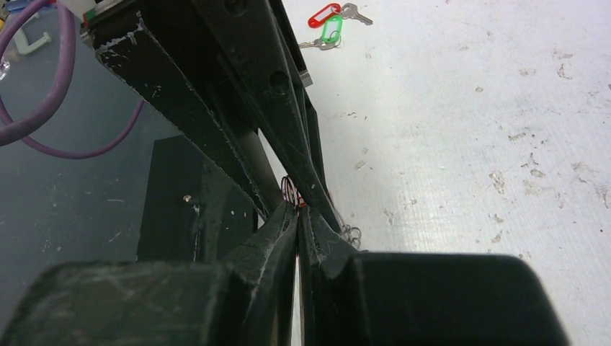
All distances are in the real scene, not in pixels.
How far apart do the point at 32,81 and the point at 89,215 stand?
0.33 meters

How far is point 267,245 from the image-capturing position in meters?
0.09

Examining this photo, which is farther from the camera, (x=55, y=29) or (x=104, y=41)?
(x=55, y=29)

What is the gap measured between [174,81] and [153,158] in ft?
0.99

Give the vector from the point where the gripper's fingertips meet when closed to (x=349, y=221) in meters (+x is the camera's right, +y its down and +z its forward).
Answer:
(0.046, 0.027, 0.142)

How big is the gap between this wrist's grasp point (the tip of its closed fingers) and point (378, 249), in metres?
0.15

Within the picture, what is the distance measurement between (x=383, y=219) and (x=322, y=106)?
0.15 metres

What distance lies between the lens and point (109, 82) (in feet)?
1.53

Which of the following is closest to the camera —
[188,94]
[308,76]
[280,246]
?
[280,246]

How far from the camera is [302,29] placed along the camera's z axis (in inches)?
16.31

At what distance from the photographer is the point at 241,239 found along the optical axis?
1.022 ft

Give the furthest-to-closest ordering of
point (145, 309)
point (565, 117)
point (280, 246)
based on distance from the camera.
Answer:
point (565, 117)
point (280, 246)
point (145, 309)

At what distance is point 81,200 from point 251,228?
0.23 meters

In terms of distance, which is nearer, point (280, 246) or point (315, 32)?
point (280, 246)

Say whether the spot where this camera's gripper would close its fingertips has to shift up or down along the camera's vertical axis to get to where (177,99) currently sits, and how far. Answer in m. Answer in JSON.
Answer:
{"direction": "up", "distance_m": 0.046}

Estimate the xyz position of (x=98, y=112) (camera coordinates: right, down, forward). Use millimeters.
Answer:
(-294, -86, 445)

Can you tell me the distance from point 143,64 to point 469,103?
0.30m

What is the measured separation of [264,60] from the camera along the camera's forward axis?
0.383 ft

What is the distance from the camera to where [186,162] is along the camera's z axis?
367 mm

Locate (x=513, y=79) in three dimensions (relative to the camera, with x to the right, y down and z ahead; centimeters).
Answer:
(21.1, -9.3, 31.1)

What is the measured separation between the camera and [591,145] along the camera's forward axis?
267 millimetres

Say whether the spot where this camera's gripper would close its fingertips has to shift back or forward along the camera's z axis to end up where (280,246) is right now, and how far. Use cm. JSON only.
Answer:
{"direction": "back", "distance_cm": 5.7}

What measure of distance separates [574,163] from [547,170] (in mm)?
22

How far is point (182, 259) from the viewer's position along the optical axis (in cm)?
31.6

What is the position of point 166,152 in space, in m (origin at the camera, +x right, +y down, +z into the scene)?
(-0.167, -0.025, 0.381)

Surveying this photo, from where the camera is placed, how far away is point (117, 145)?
1.340 ft
